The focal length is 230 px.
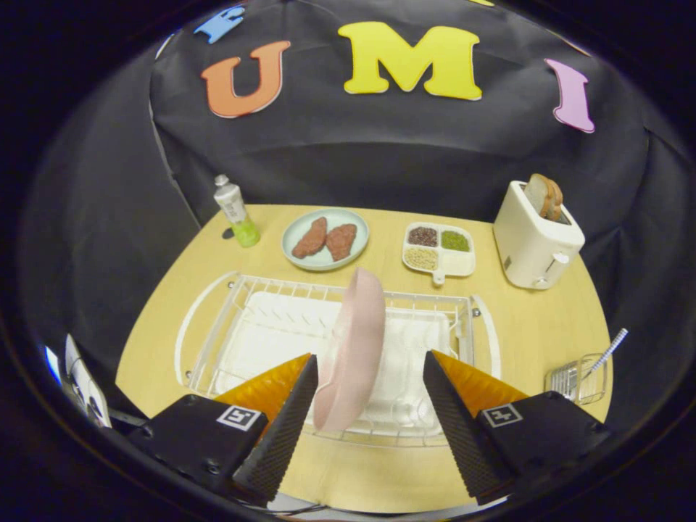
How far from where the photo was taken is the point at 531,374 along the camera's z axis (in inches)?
10.57

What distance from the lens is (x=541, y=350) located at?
11.58 inches

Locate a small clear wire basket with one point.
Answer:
(574, 380)

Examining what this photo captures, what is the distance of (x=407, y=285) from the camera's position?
441mm

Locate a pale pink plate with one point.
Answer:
(353,348)

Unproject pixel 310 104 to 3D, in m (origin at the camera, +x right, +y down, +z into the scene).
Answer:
(-0.113, -0.477, 0.475)

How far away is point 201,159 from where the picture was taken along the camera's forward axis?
2.090 feet

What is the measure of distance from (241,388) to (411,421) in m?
0.28

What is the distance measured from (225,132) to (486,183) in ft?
2.68

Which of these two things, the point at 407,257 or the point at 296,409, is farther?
the point at 407,257

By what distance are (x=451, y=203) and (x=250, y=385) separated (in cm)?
69.6

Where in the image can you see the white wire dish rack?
(226, 312)

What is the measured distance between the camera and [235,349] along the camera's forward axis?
358 millimetres

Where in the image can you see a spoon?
(610, 349)

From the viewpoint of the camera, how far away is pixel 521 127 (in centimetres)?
37.5

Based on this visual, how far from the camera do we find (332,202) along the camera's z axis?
0.72 meters

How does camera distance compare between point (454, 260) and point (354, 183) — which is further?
point (354, 183)

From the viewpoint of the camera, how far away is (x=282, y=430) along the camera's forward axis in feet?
0.22

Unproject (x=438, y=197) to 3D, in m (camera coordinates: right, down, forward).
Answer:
(0.260, -0.216, 0.625)

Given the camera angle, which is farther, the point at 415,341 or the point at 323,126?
the point at 323,126

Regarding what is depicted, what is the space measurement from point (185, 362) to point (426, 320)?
1.578ft
